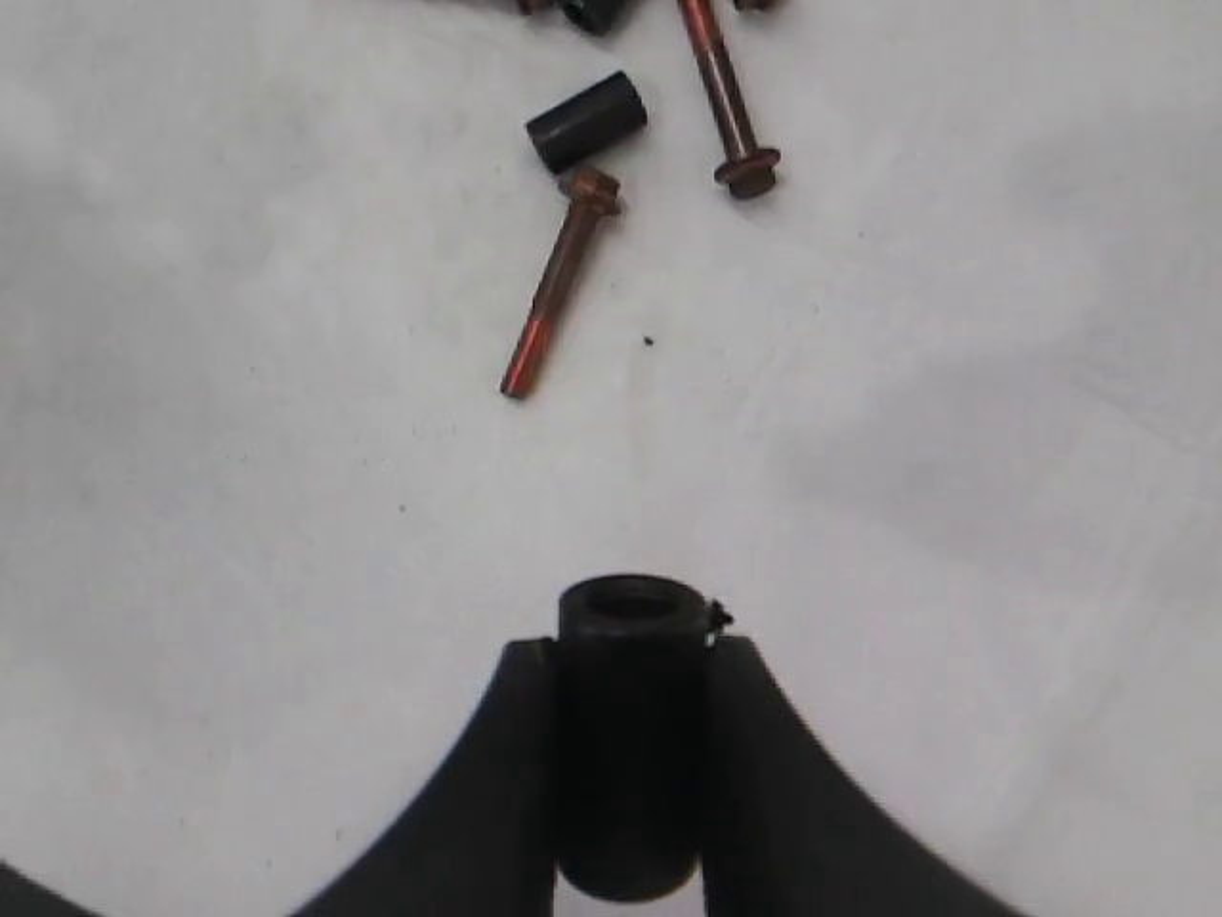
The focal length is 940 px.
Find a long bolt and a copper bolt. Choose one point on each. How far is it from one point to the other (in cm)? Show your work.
Long bolt: pixel (749, 170), depth ≈ 27.3 cm
Copper bolt: pixel (592, 190), depth ≈ 27.4 cm
Offset in the image plane ≈ 4.6 cm
Depth offset = 27.4 - 27.3 = 0.1 cm
Total distance = sqrt(offset in the image plane^2 + depth offset^2) = sqrt(4.6^2 + 0.1^2) = 4.6 cm
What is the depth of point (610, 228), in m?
0.290
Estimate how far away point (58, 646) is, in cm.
29.7
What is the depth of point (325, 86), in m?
0.293
